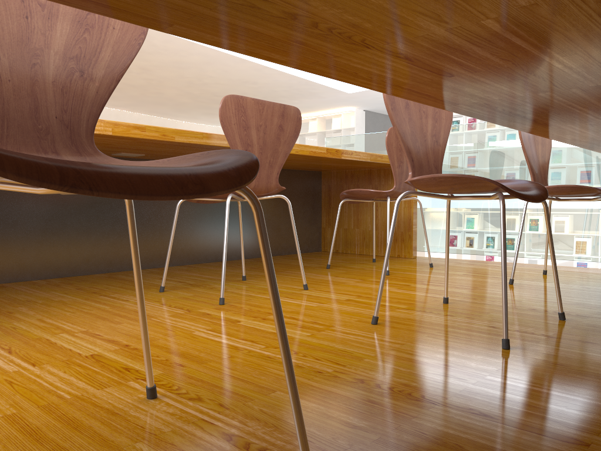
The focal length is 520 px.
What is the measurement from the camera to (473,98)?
1131 millimetres

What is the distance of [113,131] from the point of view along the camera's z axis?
1.73m

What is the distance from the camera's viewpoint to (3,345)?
121cm

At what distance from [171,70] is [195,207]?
21.2 feet

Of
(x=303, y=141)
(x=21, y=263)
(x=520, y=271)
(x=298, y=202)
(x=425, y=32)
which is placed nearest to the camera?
(x=425, y=32)

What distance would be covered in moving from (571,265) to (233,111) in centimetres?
898

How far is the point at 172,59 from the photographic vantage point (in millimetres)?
8021

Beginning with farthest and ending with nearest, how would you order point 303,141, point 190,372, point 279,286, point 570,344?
1. point 303,141
2. point 279,286
3. point 570,344
4. point 190,372

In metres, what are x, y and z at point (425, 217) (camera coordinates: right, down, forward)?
(0.78, -0.05, 3.23)

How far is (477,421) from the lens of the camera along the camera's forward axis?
2.58 ft

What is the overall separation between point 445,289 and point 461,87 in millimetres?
857

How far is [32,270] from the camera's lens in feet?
7.36

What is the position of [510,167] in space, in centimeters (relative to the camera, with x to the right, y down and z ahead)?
(117, -32, 290)

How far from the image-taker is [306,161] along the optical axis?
275 centimetres

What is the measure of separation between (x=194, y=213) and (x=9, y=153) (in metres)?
2.46

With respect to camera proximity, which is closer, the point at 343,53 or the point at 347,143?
the point at 343,53

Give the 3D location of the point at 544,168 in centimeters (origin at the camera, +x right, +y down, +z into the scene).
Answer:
(108, -25, 230)

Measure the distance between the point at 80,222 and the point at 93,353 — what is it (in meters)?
1.40

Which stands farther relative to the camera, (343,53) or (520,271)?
(520,271)

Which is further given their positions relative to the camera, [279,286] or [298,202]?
[298,202]

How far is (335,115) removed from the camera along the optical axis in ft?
37.2

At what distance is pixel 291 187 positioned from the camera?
340 centimetres

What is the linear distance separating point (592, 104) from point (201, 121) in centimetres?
1198
